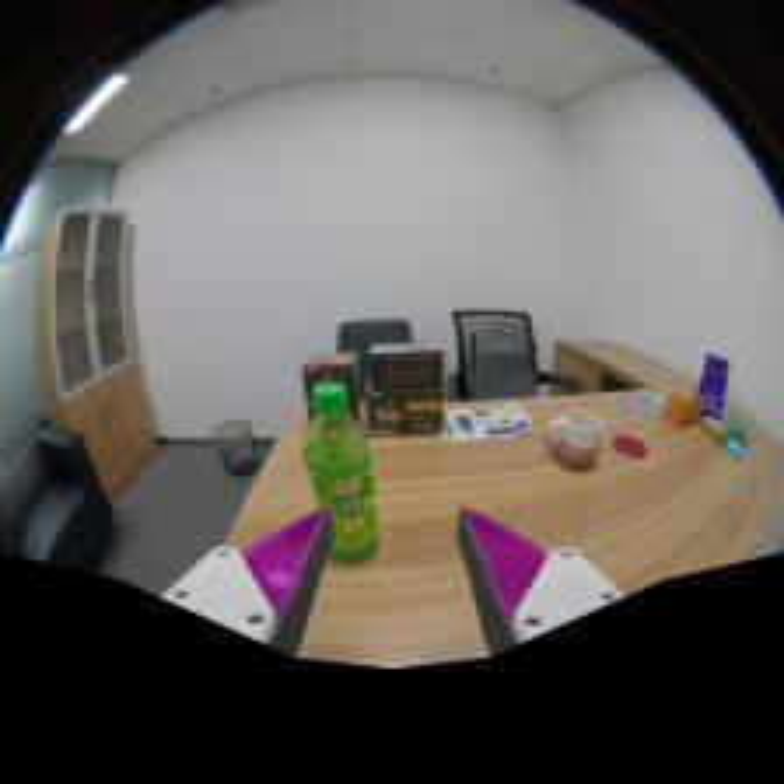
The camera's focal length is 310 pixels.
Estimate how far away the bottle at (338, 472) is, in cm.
29.3
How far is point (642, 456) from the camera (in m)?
0.452
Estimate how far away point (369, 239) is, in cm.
159.9
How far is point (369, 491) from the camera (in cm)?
29.9
